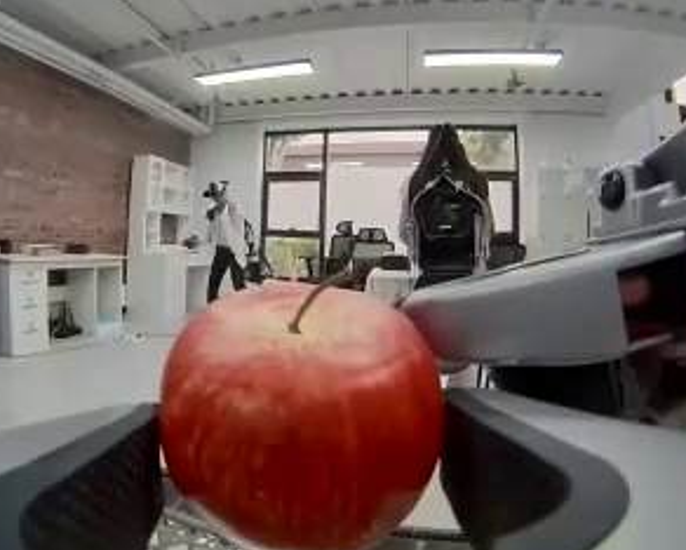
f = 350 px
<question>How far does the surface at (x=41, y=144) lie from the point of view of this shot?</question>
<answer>It's roughly 2.133 meters from the lens.</answer>
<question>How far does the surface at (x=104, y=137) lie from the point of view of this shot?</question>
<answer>It's roughly 2.801 meters from the lens.</answer>
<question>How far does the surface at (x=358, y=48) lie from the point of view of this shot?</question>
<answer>It's roughly 2.814 meters from the lens.</answer>
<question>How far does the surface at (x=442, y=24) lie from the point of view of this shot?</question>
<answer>It's roughly 2.168 meters from the lens.</answer>
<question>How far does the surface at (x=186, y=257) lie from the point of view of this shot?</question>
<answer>It's roughly 3.370 meters from the lens.</answer>
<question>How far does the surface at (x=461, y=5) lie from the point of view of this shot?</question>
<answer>It's roughly 2.093 meters from the lens.</answer>
